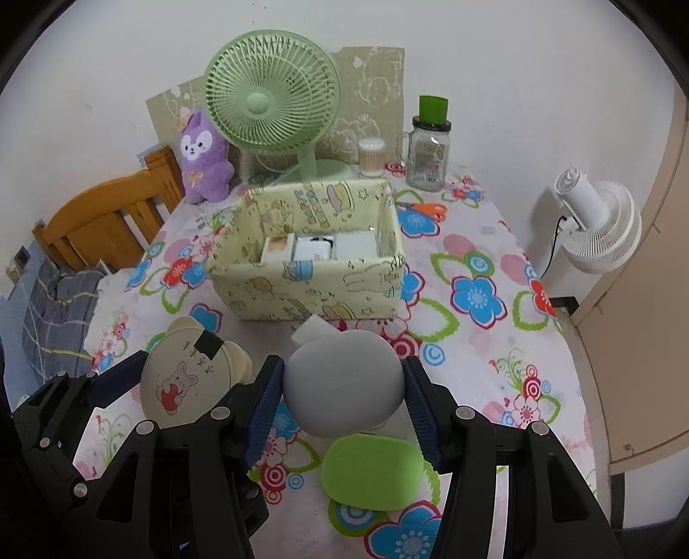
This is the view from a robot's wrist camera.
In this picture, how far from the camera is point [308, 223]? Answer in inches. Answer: 14.5
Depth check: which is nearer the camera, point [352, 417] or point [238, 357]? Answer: point [352, 417]
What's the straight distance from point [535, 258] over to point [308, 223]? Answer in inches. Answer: 34.5
